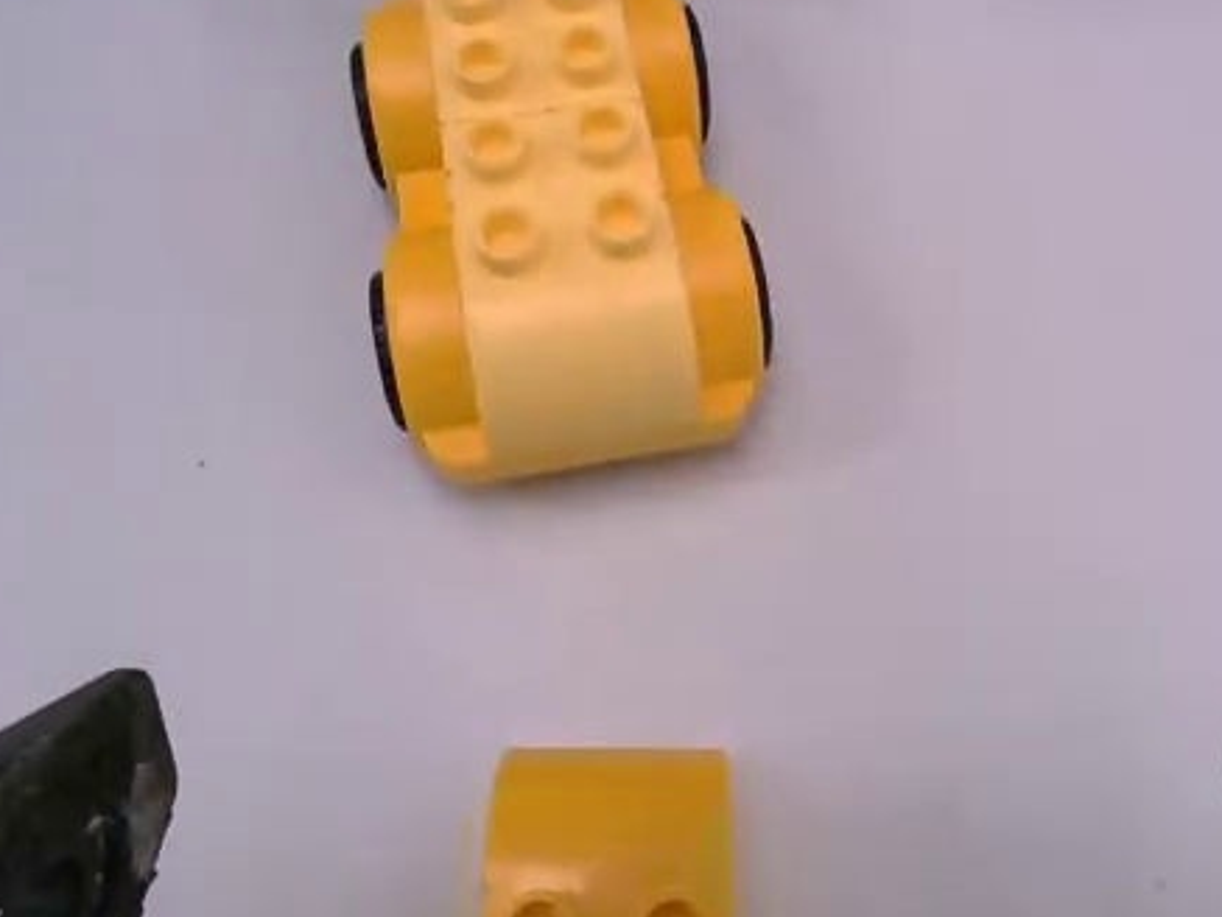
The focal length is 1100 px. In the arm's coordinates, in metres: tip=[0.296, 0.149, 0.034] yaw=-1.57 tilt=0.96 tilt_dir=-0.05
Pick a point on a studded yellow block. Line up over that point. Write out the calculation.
Studded yellow block: pixel (605, 842)
Where the gripper would land: (682, 799)
Offset right in the image ≈ -0.010 m
Offset up in the image ≈ -0.006 m
Image right, in the arm's axes = (cos(yaw), sin(yaw)) = (cos(-1.57), sin(-1.57)) = (0.001, -1.000)
Image up, in the arm's axes = (-sin(yaw), cos(yaw)) = (1.000, 0.001)
Move = offset right * image right + offset up * image up = -0.010 * (0.001, -1.000) + (-0.006) * (1.000, 0.001) = (-0.006, 0.010) m
Target = tip + move = (0.296, 0.149) + (-0.006, 0.010) = (0.290, 0.159) m
Length of the move = sqrt((-0.006)^2 + 0.010^2) = 0.012 m
Already lined up (within 0.02 m)? 0.012 < 0.02, so yes
